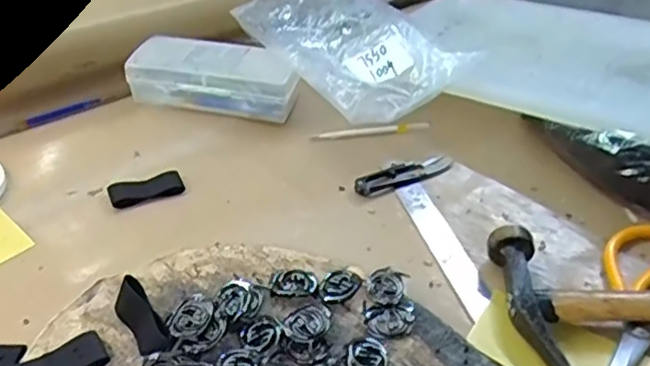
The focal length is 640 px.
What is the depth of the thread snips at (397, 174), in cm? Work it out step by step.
Endpoints: (354, 189), (451, 158)
True size ≈ 9.1 cm
Size in pixels = √((451 − 354)² + (189 − 158)²) = 102 px
Distance = focal length × true size ÷ size in pixels = 640 × 9.1 ÷ 102 = 57.1 cm
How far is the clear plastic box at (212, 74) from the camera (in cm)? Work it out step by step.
Endpoints: (124, 67), (297, 92)
True size ≈ 18.1 cm
Size in pixels = √((297 − 124)² + (92 − 67)²) = 175 px
Distance = focal length × true size ÷ size in pixels = 640 × 18.1 ÷ 175 = 66.2 cm
